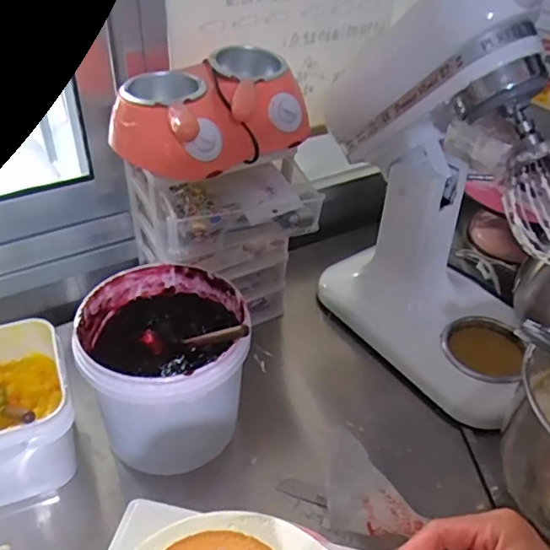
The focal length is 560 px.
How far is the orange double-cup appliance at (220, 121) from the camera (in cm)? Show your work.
Opposite edges: (109, 145), (298, 84)
Actual span ~ 24.9 cm
Apparent span = sqrt((298 - 109)**2 + (145 - 84)**2) = 199 px
Depth = focal length * actual span / apparent span = 560 * 24.9 / 199 = 70.1 cm
